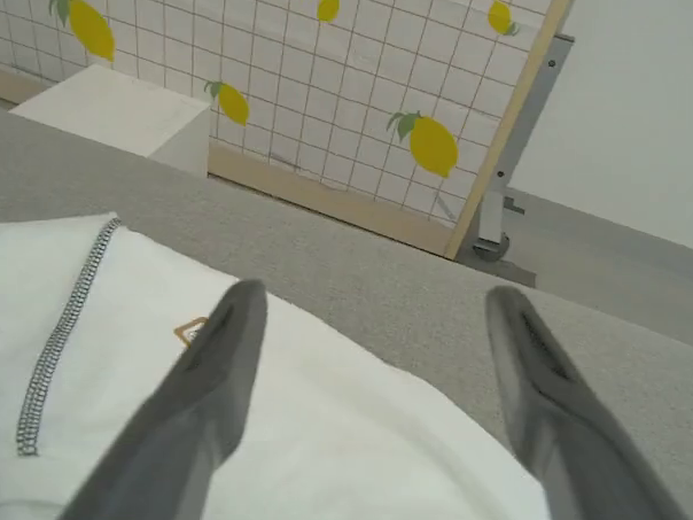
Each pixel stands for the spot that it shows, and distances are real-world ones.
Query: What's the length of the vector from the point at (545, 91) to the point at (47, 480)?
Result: 92.8 centimeters.
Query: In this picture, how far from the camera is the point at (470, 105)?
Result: 81.6 centimeters.
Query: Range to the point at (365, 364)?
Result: 29.5 centimeters.
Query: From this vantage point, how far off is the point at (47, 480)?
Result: 22.1 centimeters.
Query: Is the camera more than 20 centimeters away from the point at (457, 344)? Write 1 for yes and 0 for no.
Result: 1
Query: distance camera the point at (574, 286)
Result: 103.1 centimeters.
